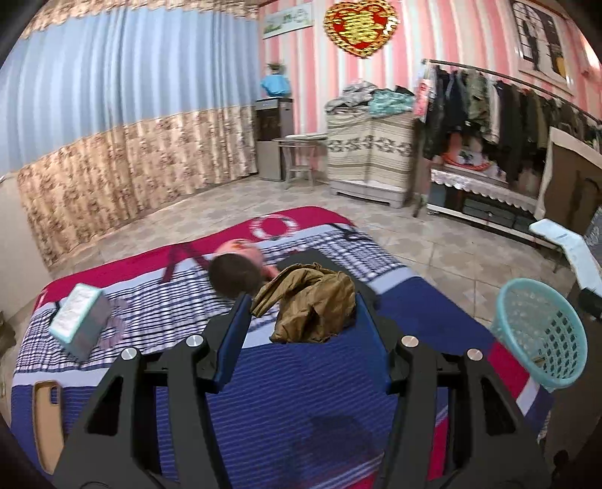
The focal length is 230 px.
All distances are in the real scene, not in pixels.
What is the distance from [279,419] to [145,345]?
0.613ft

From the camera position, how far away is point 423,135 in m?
1.52

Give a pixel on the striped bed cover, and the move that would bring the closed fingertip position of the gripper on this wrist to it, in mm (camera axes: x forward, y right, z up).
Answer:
[294, 395], offset (56, -7, -114)

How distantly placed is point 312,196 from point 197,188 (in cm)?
130.2

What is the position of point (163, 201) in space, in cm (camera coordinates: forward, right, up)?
(210.0, -143.2, 39.5)

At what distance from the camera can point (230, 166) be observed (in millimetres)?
2627

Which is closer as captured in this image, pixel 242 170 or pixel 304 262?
pixel 304 262

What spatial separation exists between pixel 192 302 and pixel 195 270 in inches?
2.62

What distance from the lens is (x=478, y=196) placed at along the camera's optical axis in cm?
146.1

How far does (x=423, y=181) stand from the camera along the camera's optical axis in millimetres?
1900

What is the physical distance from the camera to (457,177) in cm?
151.8

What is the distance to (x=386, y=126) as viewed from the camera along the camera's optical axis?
1611 millimetres

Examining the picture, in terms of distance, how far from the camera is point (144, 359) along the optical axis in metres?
0.06

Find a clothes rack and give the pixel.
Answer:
[500, 109]

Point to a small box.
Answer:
[81,320]

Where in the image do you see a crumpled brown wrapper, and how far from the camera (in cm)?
(310, 303), 11.5 cm

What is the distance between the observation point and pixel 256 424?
0.518 feet

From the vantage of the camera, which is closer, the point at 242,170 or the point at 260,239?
the point at 260,239

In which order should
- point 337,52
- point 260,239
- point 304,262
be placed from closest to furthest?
point 304,262, point 260,239, point 337,52

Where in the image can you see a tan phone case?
[47,421]

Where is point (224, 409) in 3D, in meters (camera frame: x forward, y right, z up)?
(0.169, -0.073, -0.162)
